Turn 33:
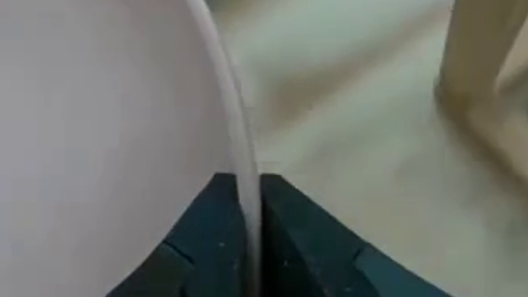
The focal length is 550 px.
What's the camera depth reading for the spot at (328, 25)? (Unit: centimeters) The camera is 28.8 cm from the spot at (328, 25).
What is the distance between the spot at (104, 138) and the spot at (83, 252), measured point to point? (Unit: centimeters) Roughly 2.8 cm.
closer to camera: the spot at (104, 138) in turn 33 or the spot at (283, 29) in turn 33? I'd say the spot at (104, 138) in turn 33.
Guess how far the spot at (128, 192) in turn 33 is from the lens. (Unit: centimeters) I'd say 12.6 cm.
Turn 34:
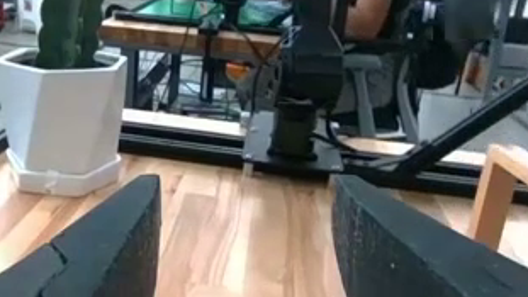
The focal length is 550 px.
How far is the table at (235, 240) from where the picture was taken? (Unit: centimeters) The camera is 55.7 cm from the table at (235, 240).
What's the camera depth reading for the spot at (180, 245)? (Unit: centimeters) About 53.2 cm from the camera.
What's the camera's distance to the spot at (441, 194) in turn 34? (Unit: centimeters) It's roughly 72.3 cm from the lens.
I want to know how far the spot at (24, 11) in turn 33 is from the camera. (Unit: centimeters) The spot at (24, 11) in turn 33 sits about 13.5 cm away.
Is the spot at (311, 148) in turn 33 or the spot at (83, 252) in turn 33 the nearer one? The spot at (83, 252) in turn 33 is in front.
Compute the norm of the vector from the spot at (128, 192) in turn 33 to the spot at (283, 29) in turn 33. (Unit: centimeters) Roughly 18.7 cm.
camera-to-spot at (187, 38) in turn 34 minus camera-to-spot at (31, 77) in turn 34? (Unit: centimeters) Roughly 118.6 cm.
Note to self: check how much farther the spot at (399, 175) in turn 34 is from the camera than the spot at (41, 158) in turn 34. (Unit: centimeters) Approximately 15.2 cm.
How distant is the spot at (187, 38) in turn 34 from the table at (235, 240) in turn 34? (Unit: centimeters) My estimate is 125.7 cm.
